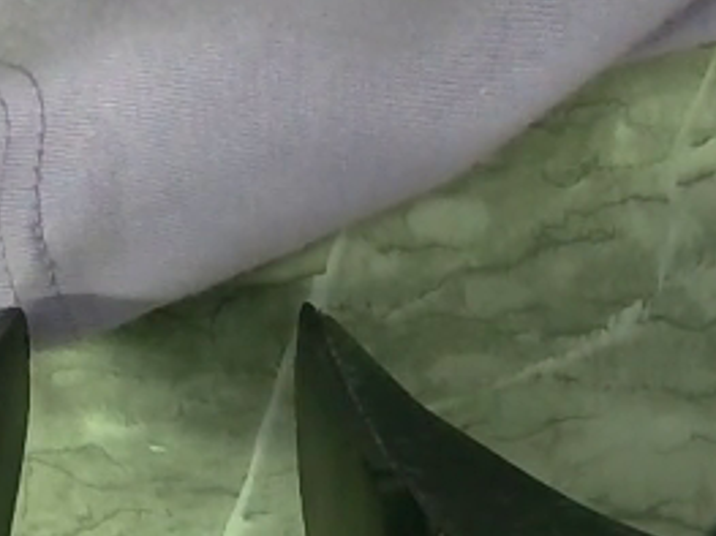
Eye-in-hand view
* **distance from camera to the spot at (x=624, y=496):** 15.3 centimeters.
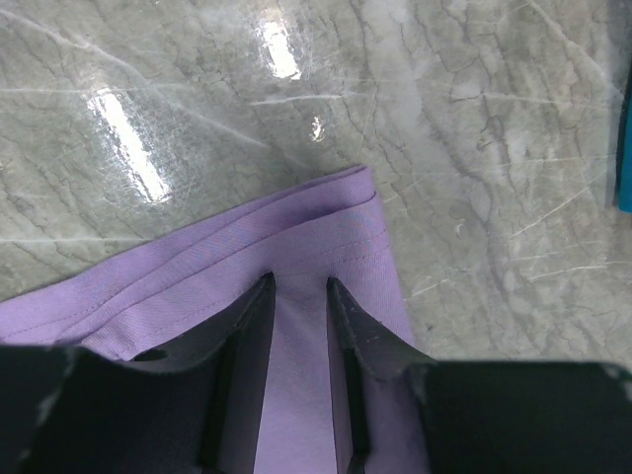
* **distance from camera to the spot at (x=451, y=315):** 16.7 centimeters.
